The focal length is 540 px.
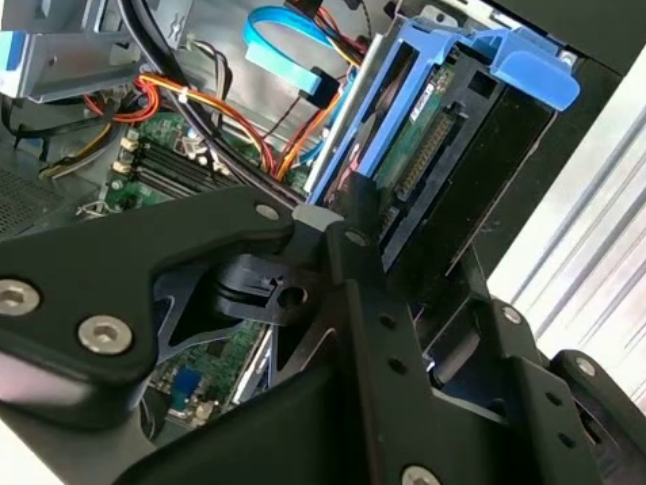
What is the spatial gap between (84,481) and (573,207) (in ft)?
1.42

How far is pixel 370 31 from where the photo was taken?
39.2 cm

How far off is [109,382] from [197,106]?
307 mm

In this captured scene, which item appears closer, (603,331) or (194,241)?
(194,241)

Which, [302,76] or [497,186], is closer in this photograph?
[497,186]

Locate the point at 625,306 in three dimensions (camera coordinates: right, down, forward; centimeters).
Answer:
(26.5, 5.6, 44.9)

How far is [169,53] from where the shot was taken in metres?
0.33

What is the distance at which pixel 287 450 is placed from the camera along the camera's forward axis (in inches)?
2.68

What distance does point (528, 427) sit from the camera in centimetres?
8.2

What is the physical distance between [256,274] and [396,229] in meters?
0.04

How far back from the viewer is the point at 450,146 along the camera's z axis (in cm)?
12.4

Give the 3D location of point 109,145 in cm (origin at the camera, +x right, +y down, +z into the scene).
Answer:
(-16.8, -7.6, 43.5)

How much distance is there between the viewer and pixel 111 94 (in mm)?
406

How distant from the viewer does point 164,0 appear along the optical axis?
0.35 m

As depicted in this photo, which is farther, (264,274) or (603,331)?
(603,331)

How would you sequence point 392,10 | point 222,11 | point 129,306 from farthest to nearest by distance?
point 222,11 > point 392,10 > point 129,306

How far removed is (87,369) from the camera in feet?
0.21

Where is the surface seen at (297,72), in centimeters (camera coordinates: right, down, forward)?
(-1.0, -7.0, 22.6)

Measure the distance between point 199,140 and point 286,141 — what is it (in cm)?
6.7

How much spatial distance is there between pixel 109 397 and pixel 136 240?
3.0 cm

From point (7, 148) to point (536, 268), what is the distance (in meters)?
0.45

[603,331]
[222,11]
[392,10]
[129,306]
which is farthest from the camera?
[603,331]

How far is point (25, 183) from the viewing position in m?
0.42
